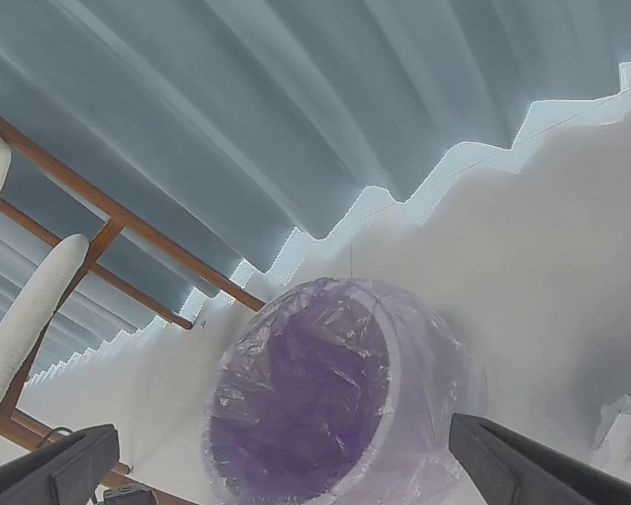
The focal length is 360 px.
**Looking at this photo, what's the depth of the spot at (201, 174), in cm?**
It's about 72 centimeters away.

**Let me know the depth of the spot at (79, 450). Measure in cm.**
Estimated at 7 centimeters.

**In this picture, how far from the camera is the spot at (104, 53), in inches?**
I'd estimate 22 inches.

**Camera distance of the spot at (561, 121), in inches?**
It's 23 inches away.

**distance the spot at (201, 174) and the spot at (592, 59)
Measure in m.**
Somewhere around 0.75 meters.

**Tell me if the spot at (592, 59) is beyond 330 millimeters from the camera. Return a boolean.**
True

